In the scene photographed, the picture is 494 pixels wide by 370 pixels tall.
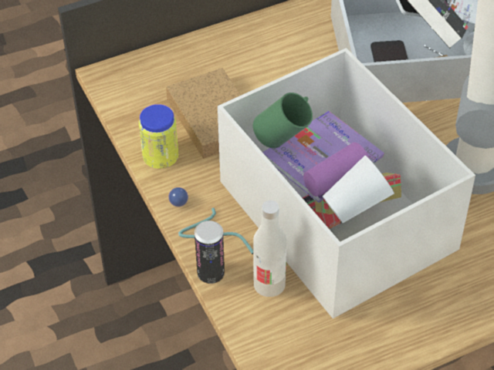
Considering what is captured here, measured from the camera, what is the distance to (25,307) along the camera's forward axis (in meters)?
3.156

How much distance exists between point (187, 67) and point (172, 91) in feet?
0.421

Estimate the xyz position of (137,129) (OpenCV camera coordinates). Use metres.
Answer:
(-0.235, -0.118, 2.446)

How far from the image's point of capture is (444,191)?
203.9cm

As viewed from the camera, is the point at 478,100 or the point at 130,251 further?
the point at 130,251

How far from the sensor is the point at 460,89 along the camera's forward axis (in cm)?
248.1

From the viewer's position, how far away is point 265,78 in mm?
2545

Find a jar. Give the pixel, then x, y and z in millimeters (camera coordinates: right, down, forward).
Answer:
(158,136), at (-177, -97, 2293)

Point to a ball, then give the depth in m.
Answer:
(178, 196), 2.277 m

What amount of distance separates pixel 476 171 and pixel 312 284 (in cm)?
43.3

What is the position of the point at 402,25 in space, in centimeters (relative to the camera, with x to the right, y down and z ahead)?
(36.0, -36.9, 265.0)

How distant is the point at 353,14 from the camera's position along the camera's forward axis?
2.673m

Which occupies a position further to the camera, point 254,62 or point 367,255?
point 254,62

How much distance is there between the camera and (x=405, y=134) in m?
2.208

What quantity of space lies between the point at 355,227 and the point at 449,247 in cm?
18.9

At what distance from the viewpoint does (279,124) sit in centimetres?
212.4

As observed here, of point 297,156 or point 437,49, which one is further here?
point 437,49

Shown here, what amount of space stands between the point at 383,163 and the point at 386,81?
202mm

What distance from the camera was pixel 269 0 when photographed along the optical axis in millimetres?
2696
